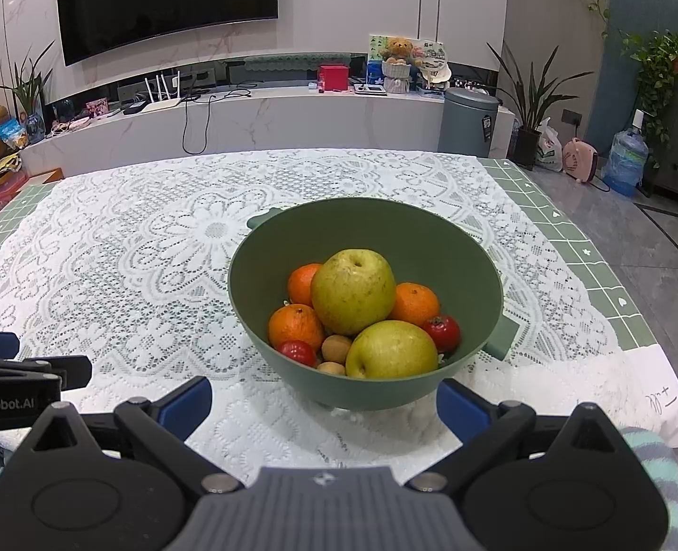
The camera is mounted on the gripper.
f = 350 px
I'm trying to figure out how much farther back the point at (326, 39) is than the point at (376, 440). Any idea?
1.30 m.
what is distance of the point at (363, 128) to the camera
1.61 m.
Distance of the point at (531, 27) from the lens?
1.41 m.
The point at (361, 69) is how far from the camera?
1.69 m.
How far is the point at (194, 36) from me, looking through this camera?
1.42 m.
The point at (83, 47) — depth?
1.24 m.
